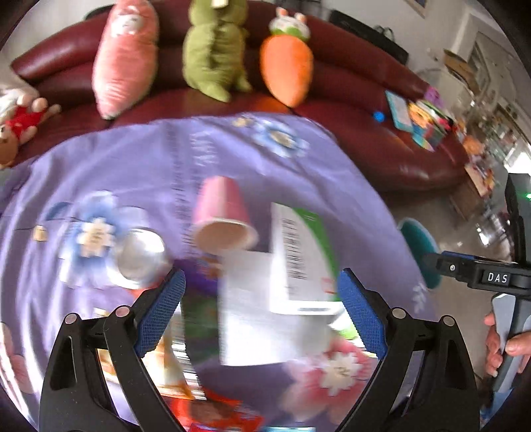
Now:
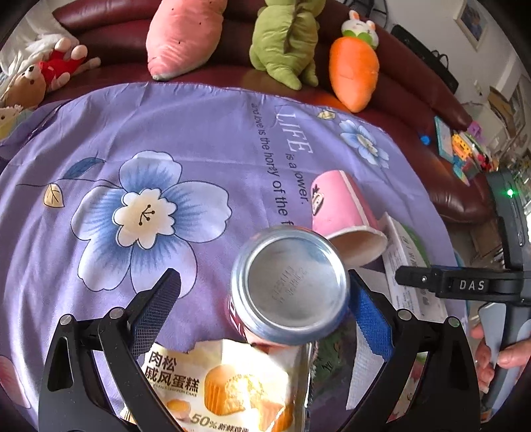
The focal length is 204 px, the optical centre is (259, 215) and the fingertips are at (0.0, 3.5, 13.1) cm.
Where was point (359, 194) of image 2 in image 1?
[233, 192]
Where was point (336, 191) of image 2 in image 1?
[208, 194]
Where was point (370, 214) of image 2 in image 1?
[236, 207]
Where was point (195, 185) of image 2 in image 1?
[124, 210]
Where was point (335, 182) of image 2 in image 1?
[210, 187]
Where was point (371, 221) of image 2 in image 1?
[231, 213]
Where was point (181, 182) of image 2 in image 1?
[116, 209]
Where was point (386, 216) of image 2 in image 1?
[271, 204]
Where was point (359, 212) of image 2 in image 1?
[216, 208]
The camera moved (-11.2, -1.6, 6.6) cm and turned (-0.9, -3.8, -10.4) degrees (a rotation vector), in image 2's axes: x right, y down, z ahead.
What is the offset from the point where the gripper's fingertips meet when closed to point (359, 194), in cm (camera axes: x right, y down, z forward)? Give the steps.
Same point in image 1: (233, 192)
Lens distortion: too large to triangulate
Depth ≈ 18.4 cm
Right of the camera ≈ 9.9 cm
Down from the camera ≈ -2.1 cm
From the fingertips = (right, down, depth) − fingertips = (9.9, -2.1, 18.4) − (0.0, 3.5, 13.1) = (9.9, -5.6, 5.3) cm
Is that point where the fingertips would close? no
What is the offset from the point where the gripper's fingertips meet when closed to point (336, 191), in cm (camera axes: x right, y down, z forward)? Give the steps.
Same point in image 1: (208, 194)
Lens distortion: small
Without the rotation = (208, 194) rotated by (0.9, 3.8, 10.4) degrees = (227, 184)
Parallax in x = 227 − 336 = -109 px
Pixels from centre = 227 − 259 = -32 px
Depth = (focal length × move right − pixels from centre × move ahead) ÷ parallax = (204 × (-11.2) − (-32) × 6.6) ÷ (-109) = (-2284.8 − (-211.2)) ÷ (-109) = -2073.6 ÷ (-109) = 19.0 cm
Right of the camera ≈ 7.6 cm
Down from the camera ≈ -2.4 cm
From the fingertips = (right, down, depth) − fingertips = (7.6, -2.4, 19.0) − (0.0, 3.5, 13.1) = (7.6, -5.9, 5.9) cm
Is that point where the fingertips would close? no
